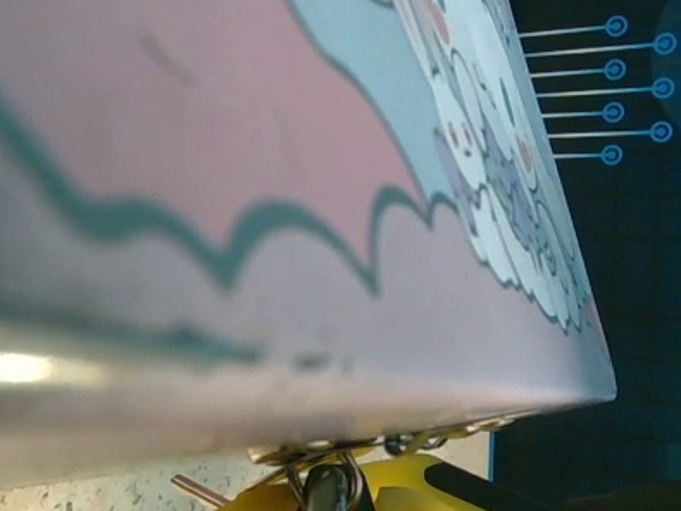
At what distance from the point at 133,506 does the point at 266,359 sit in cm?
14.1

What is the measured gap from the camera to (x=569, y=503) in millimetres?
169

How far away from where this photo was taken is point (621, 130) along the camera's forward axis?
59.6 cm

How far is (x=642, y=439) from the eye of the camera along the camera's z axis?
60.4 centimetres

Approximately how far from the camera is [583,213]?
0.613 meters

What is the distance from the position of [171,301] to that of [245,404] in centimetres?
1.2

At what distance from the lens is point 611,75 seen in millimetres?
596

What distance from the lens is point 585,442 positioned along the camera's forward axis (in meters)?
0.625

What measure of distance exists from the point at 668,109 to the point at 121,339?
62.5 centimetres

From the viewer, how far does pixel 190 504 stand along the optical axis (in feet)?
0.645

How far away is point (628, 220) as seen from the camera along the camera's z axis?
0.599 metres

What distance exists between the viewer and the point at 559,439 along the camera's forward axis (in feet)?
2.081

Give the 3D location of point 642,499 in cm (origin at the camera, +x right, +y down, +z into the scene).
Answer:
(6.7, 5.4, 14.8)

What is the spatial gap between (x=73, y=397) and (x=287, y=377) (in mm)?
20

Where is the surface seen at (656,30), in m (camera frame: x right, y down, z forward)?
(0.269, -0.192, 0.580)

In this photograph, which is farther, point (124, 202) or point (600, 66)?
point (600, 66)

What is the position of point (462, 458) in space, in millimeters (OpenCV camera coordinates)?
(94, 156, 513)

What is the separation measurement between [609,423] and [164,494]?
53.0 cm

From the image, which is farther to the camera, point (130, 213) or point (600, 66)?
point (600, 66)
